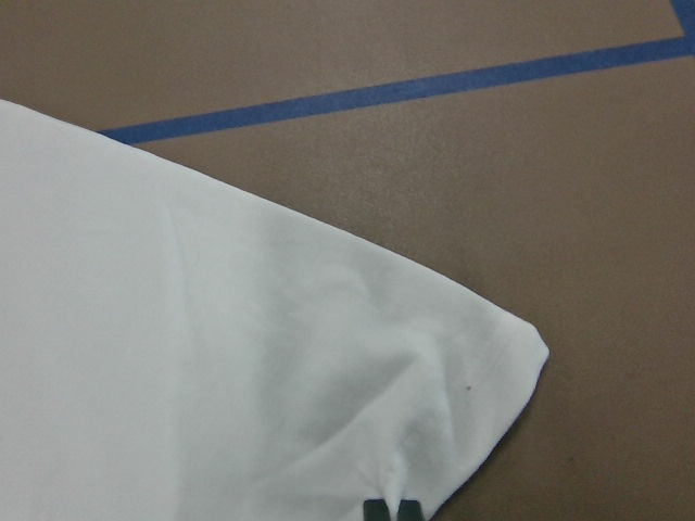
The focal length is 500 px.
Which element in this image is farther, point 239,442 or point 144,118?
point 144,118

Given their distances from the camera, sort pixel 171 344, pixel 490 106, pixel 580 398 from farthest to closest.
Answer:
pixel 490 106, pixel 171 344, pixel 580 398

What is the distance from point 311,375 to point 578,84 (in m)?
0.16

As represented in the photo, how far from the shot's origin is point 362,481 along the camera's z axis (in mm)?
158

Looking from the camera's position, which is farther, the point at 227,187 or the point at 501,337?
the point at 227,187

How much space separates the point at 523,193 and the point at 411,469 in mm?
108

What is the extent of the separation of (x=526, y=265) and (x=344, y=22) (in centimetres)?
14.0

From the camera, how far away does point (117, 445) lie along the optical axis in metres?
0.17

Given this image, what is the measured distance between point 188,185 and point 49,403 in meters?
0.10

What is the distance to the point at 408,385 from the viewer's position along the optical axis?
0.17 metres

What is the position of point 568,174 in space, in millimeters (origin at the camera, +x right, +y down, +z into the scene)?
(84, -32, 191)

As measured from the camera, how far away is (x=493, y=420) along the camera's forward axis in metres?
0.16

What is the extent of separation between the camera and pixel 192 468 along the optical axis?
0.550 ft

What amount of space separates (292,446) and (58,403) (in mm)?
89

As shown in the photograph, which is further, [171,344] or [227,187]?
[227,187]

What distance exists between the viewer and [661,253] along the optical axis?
17.6 cm

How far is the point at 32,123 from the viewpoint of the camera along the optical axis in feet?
0.76

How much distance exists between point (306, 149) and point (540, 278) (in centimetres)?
10.5

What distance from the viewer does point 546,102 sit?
0.20 metres

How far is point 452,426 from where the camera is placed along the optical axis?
0.16m

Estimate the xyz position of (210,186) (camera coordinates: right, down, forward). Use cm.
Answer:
(-5.7, -3.0, 20.7)

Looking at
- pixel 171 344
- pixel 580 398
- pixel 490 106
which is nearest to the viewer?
pixel 580 398

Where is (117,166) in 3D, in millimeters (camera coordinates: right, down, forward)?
(-100, -40, 217)
